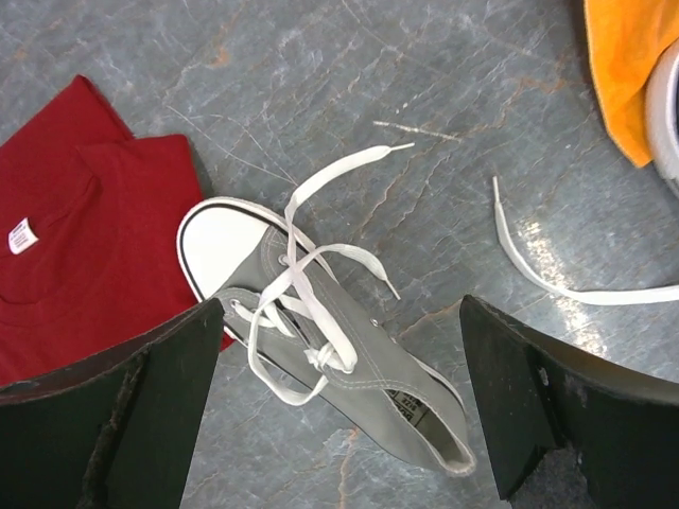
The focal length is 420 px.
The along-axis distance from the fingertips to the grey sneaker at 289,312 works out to 7 centimetres.
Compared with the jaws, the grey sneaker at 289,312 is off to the left.
